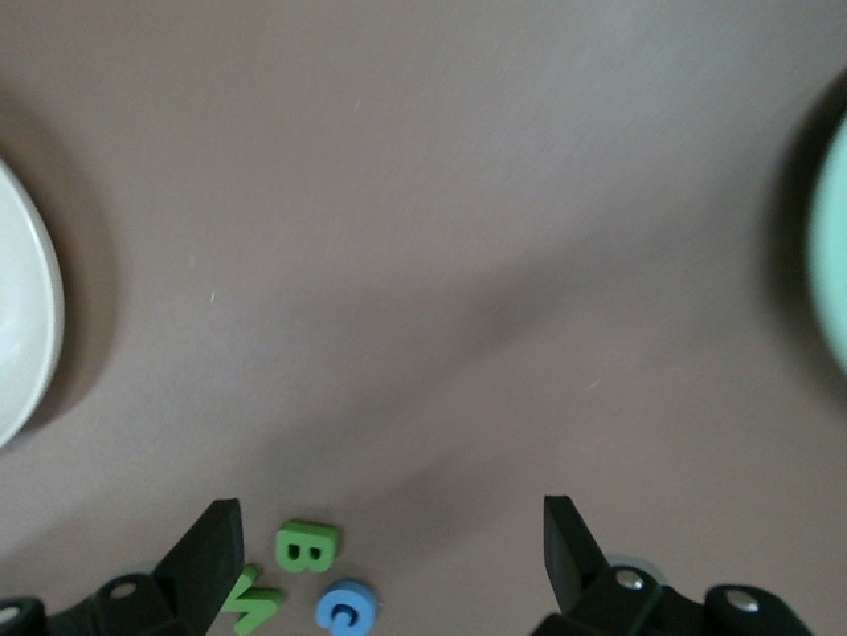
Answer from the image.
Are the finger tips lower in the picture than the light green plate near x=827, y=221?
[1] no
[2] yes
[2] yes
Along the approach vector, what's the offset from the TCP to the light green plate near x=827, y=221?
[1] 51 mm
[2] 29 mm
[1] 51 mm
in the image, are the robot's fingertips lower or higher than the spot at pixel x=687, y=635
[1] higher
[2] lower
[1] higher
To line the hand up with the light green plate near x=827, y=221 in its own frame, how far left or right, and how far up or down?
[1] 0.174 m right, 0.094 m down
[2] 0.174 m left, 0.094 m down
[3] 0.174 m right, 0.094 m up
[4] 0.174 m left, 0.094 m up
[3] 0.174 m right, 0.094 m up
